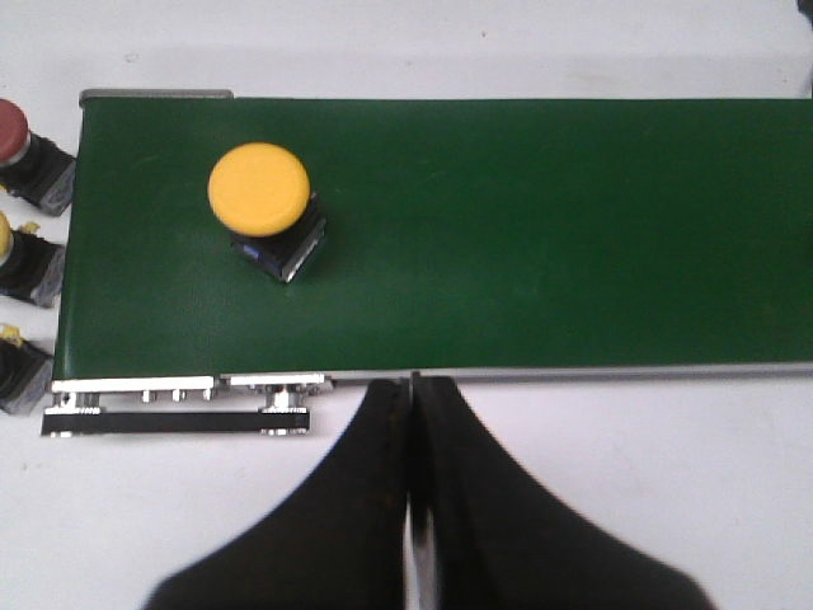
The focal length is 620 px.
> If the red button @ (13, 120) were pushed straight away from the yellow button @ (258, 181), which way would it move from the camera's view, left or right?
left
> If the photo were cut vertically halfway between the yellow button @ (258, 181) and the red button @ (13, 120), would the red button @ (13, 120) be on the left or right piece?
left
